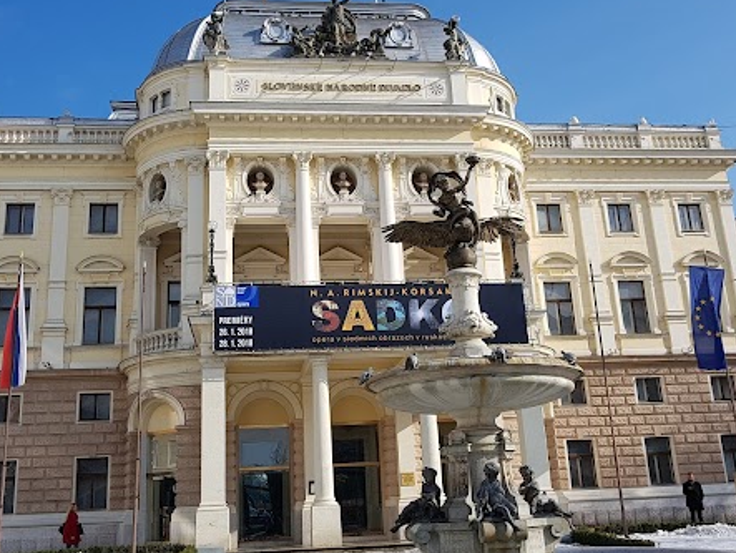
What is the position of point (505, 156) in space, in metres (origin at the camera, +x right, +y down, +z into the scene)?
(5.66, -4.93, 34.23)

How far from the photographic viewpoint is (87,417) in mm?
31317

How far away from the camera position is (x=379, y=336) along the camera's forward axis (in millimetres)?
28119

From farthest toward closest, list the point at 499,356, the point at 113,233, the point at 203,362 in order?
the point at 113,233
the point at 203,362
the point at 499,356

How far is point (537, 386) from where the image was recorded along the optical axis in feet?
42.9

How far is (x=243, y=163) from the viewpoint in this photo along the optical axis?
31.5 m

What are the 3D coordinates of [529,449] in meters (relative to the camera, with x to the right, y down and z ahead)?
(5.86, 6.30, 30.38)

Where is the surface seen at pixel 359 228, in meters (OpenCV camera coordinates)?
(-0.36, -1.99, 33.96)

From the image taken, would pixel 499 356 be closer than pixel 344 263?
Yes

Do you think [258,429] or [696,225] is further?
[696,225]

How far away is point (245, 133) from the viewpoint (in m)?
31.5

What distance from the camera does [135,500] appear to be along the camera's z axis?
987 inches

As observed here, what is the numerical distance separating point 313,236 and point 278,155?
3.53 m

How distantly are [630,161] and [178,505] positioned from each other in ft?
80.1

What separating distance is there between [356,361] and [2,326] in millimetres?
14361

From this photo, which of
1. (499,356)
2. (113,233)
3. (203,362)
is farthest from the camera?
(113,233)

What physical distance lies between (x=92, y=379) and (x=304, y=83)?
46.9 ft

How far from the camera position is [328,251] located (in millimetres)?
34925

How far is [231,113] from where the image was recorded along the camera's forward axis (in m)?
30.9

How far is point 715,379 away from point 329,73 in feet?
67.4

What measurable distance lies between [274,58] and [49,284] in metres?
12.8

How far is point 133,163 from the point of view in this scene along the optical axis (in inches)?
1337
